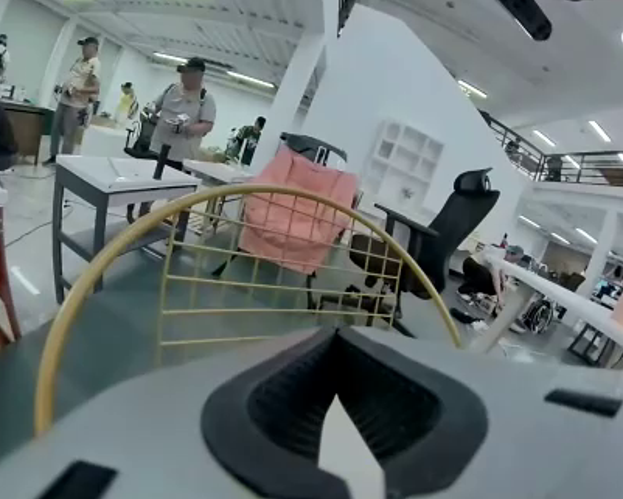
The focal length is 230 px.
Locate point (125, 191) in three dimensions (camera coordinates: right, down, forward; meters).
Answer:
(-0.760, -0.207, 0.803)

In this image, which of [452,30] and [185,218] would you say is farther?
[452,30]

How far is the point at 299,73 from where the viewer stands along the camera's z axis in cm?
219.7

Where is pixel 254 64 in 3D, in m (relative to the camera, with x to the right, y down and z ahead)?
(-1.250, -3.650, 3.773)

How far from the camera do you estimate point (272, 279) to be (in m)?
1.610

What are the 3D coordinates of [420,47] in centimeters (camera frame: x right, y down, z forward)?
(164.9, -311.3, 255.9)

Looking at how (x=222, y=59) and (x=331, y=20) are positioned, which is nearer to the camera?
(x=331, y=20)

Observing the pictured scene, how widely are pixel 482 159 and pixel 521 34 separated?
4.138 metres

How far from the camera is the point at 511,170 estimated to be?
304.8 cm

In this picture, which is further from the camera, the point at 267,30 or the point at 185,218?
the point at 267,30

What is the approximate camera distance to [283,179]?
1616mm

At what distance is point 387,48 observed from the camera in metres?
2.631

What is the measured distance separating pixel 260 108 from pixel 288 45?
168.6cm

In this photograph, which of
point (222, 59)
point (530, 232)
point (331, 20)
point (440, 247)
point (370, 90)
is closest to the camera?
point (440, 247)

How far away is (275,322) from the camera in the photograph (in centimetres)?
121.7

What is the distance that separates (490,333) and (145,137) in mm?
4407

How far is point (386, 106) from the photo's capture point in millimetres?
2911

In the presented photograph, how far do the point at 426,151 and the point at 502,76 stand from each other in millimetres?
5777

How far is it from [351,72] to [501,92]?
6.818 meters

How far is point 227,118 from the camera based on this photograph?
4.532 m

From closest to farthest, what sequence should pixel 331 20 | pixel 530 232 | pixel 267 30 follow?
pixel 331 20 → pixel 267 30 → pixel 530 232

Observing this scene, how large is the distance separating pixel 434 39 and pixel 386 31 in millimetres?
4093

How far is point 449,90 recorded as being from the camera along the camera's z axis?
2.726 metres
